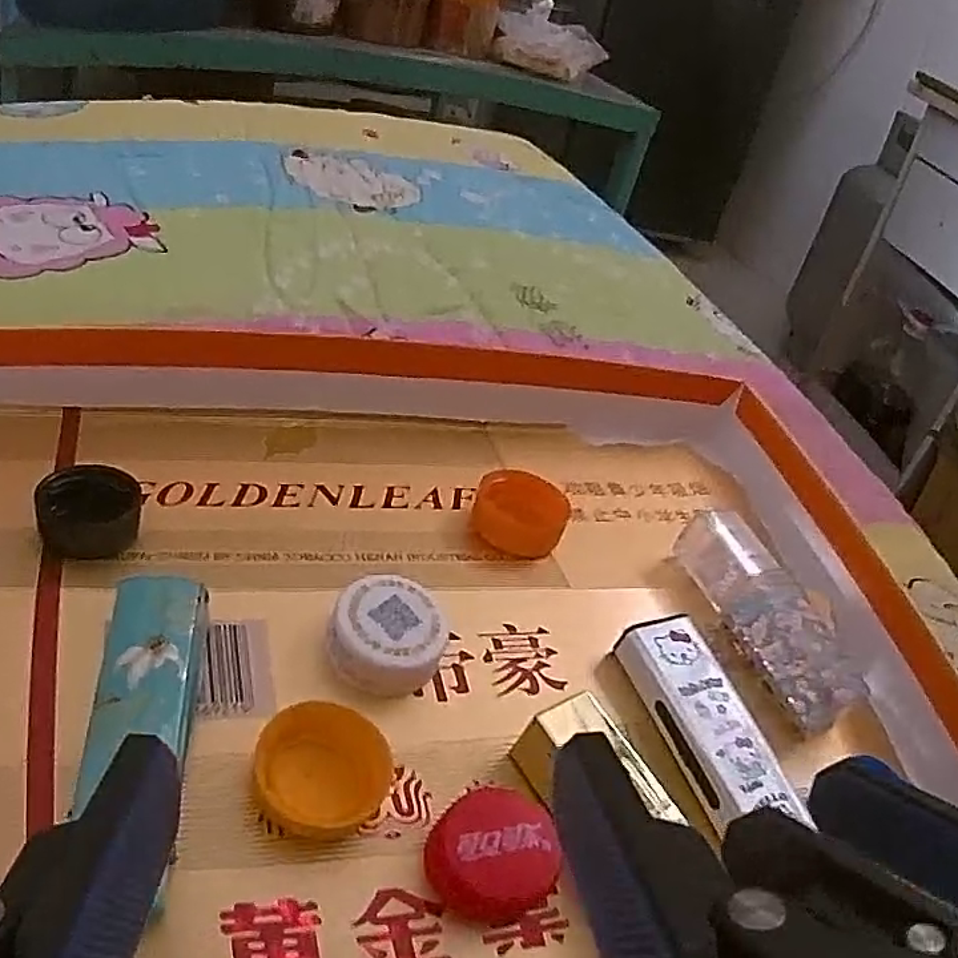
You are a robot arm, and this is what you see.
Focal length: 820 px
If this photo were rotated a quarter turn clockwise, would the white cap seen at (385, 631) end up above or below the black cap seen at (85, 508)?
Below
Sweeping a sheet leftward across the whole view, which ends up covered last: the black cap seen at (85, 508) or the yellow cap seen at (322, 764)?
The black cap
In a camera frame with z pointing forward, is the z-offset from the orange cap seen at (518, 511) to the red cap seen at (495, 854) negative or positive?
Negative
